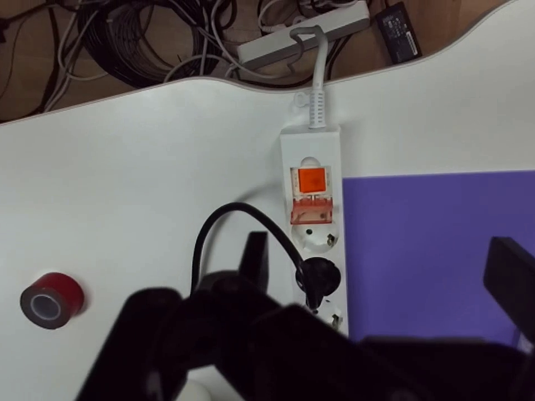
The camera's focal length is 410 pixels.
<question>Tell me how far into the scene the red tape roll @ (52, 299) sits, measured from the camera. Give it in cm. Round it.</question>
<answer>Roughly 41 centimetres from the viewpoint.</answer>
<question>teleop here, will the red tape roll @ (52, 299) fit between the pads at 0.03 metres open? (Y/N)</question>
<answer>N.</answer>
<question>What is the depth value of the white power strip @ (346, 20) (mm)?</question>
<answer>Looks like 944 millimetres.</answer>
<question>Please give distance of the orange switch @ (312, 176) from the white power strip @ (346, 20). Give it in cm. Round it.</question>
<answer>They're about 74 centimetres apart.</answer>
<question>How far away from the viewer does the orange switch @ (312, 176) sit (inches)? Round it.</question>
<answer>Roughly 13 inches.</answer>
